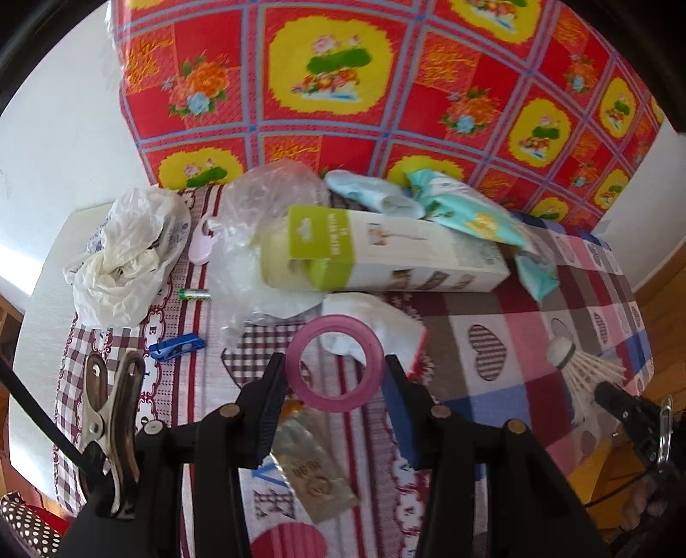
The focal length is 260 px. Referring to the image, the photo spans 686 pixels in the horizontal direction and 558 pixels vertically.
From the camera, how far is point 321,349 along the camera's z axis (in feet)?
0.68

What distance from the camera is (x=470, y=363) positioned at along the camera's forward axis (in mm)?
213

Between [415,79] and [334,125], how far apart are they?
104 millimetres

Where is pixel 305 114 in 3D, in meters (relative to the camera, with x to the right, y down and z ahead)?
(-0.028, -0.187, 0.230)

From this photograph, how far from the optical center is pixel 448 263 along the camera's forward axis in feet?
0.69

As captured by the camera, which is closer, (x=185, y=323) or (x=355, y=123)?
(x=185, y=323)

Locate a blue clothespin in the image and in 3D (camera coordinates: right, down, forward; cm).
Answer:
[178,347], at (-12.7, 4.5, 18.8)

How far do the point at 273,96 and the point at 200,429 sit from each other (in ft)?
0.91

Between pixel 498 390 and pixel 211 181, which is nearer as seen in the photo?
pixel 498 390

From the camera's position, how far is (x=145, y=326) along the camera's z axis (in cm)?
19.2

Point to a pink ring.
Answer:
(334, 363)

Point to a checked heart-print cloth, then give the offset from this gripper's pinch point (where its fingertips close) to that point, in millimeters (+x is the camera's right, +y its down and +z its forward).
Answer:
[492, 326], offset (167, 0, 106)

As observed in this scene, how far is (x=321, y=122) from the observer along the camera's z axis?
24.1cm

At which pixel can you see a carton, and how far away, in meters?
(386, 258), 0.194 meters

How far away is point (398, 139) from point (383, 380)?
27.2 centimetres

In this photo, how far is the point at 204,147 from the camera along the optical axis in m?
0.24

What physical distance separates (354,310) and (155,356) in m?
0.16

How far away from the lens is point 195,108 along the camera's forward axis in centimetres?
19.4

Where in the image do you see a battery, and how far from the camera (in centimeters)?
(194,294), 20.7 centimeters

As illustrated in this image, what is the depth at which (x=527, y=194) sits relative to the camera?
0.33 meters

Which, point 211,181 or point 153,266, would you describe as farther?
point 211,181

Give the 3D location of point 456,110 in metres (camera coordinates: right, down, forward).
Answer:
(0.142, -0.209, 0.223)
